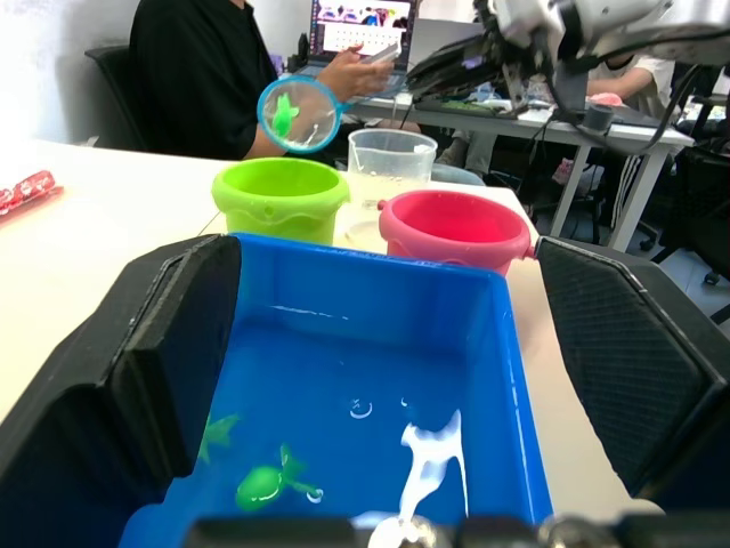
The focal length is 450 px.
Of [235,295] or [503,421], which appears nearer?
[235,295]

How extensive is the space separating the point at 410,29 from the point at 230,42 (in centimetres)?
65.1

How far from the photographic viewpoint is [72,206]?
52.8 cm

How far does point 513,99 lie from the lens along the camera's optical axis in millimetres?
368

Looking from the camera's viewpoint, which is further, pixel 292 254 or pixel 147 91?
pixel 147 91

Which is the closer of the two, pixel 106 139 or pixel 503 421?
pixel 503 421

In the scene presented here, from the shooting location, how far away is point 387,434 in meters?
0.25

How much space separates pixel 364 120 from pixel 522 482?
3.587ft

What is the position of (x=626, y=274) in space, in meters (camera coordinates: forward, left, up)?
(0.070, -0.041, -0.001)

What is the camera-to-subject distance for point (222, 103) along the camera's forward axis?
2.938 ft

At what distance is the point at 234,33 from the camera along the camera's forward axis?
3.144 feet

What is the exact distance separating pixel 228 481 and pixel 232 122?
2.710 ft

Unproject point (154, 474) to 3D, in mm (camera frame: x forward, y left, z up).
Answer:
(65, 31, -30)

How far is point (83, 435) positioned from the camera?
5.6 centimetres

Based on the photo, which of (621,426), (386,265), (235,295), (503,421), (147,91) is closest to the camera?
(621,426)

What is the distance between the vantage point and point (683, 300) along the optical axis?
0.214ft

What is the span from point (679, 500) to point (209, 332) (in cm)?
7.6

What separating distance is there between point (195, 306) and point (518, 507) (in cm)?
14.9

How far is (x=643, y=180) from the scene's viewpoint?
111.9cm

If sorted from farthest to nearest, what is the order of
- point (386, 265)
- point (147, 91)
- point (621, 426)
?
point (147, 91), point (386, 265), point (621, 426)

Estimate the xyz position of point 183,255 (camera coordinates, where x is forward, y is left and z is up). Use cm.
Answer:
(7.4, 3.0, 0.3)

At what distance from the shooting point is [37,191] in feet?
1.69

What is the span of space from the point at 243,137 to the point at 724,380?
959mm
